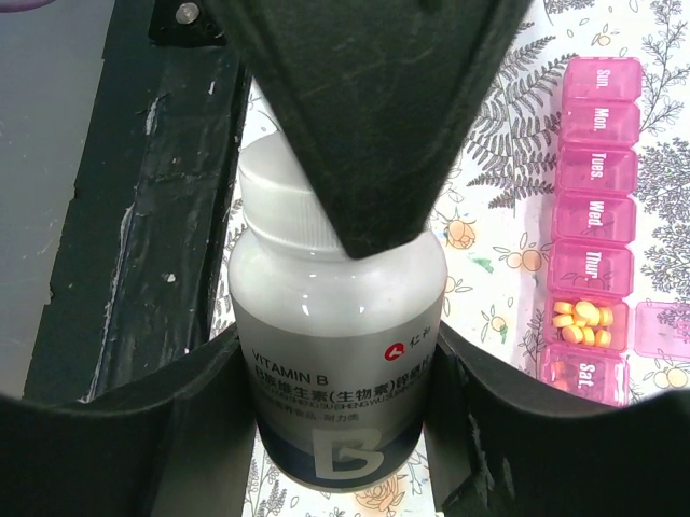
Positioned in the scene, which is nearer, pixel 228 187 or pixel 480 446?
pixel 480 446

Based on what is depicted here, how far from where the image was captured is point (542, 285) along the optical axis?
24.4cm

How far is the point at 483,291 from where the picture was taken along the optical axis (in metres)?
0.25

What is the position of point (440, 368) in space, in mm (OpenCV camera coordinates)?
(24, 26, 106)

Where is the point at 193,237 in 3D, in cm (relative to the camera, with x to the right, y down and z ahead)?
(-10.6, -1.8, 29.5)

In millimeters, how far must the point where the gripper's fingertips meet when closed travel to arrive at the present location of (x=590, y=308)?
149

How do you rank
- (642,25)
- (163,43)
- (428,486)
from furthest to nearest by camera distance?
(163,43) > (642,25) > (428,486)

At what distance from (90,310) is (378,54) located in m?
0.31

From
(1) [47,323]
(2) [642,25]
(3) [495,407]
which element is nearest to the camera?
(3) [495,407]

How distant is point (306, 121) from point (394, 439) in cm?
7.9

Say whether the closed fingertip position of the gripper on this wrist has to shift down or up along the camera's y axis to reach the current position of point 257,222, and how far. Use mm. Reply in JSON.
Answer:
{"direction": "up", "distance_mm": 27}

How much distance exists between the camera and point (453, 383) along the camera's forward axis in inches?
3.72

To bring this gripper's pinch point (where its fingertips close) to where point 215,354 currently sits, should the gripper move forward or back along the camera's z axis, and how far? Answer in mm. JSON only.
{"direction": "back", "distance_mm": 50}

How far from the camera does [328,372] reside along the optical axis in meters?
0.09

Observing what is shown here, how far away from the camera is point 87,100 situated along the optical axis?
0.34 metres

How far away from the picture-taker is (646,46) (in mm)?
266

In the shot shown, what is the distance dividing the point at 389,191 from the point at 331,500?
9.00 inches

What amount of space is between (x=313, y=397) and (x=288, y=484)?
18.5 centimetres

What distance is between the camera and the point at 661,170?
24.7cm

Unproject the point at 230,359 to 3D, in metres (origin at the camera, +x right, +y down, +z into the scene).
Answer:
(-0.027, 0.023, 0.099)

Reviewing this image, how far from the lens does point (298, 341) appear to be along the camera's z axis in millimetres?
82

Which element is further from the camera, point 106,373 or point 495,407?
point 106,373

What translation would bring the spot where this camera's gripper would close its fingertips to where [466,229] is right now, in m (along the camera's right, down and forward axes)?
(0.075, -0.040, 0.110)

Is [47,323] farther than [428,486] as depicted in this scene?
Yes

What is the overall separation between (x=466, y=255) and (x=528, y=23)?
6.67 inches

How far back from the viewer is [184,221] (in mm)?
299

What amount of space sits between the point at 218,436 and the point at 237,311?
0.03 m
